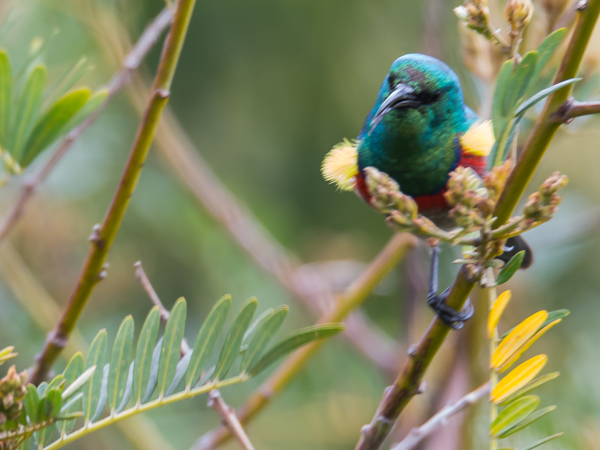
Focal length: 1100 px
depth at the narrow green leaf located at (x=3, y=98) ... 31.2 centimeters.
